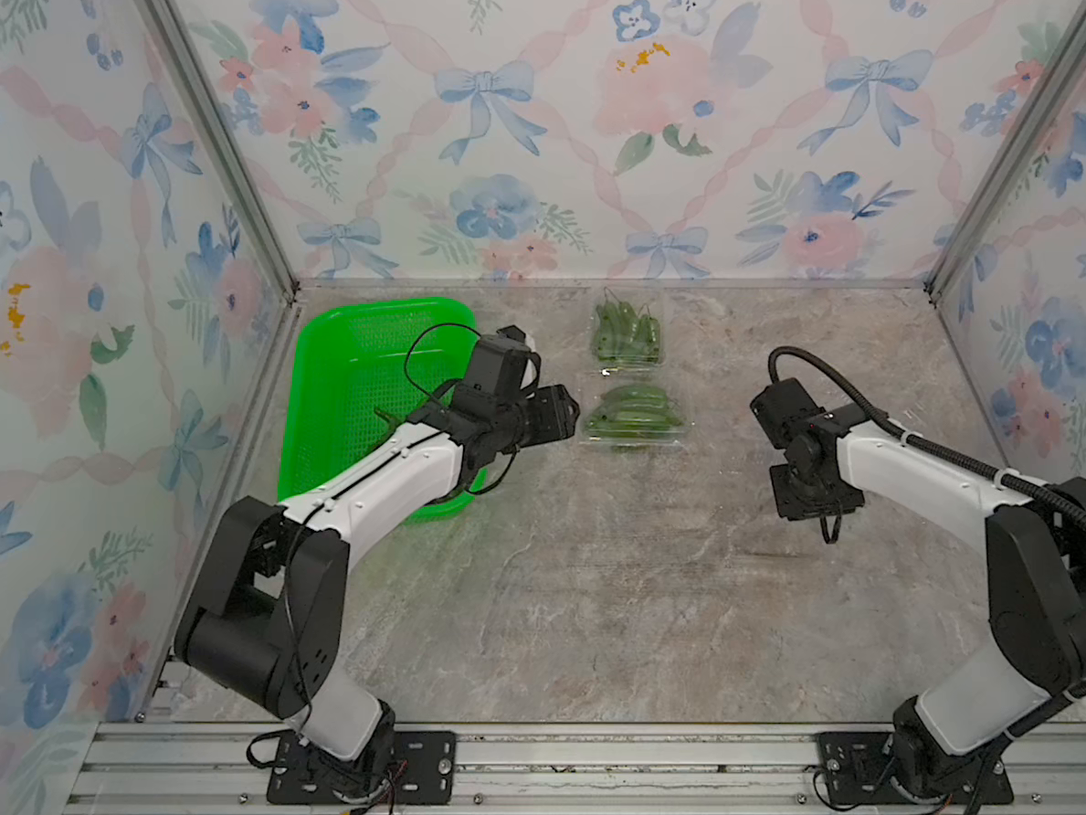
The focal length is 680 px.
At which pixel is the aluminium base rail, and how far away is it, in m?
(578, 783), 0.751 m
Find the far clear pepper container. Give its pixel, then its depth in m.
(627, 339), 1.112 m
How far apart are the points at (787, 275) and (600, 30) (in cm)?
57.7
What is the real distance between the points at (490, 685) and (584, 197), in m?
0.731
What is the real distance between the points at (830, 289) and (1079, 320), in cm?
38.6
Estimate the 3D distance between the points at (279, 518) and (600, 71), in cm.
75.1
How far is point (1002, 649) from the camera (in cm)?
51.2
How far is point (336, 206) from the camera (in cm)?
113.5
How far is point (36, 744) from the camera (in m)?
0.695
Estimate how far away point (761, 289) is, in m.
1.230
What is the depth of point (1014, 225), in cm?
106.9
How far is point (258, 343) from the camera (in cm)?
118.3
